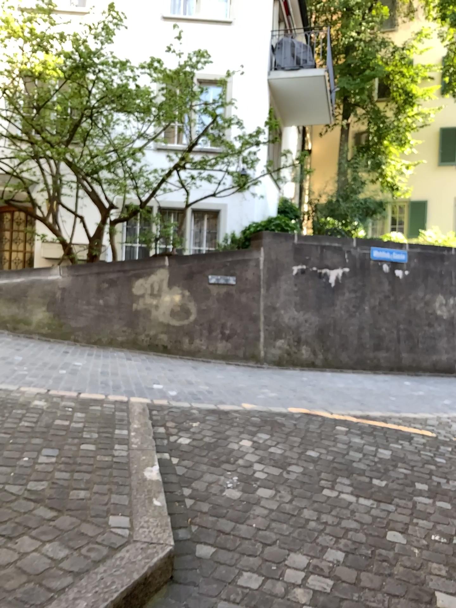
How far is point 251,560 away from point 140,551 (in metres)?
0.49

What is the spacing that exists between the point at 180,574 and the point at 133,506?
1.22 feet

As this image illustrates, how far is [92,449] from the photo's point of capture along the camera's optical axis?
2822mm

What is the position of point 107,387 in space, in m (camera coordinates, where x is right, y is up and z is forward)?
(-1.07, -0.75, 4.49)

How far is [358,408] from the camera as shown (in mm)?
4797

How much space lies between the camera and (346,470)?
3068 mm

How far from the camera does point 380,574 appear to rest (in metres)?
2.04

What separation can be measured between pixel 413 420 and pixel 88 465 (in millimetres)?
3049

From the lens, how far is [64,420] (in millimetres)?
3230

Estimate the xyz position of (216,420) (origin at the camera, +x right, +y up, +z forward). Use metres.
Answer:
(-0.10, -0.87, 3.78)

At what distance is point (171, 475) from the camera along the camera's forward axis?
9.31ft

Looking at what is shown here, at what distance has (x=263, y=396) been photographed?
4832 mm

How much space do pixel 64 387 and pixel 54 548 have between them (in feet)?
8.40

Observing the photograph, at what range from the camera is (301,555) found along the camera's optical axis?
2.15 m

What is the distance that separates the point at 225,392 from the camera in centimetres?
488

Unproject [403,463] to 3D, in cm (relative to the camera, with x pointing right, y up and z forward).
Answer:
(110, -102, 323)
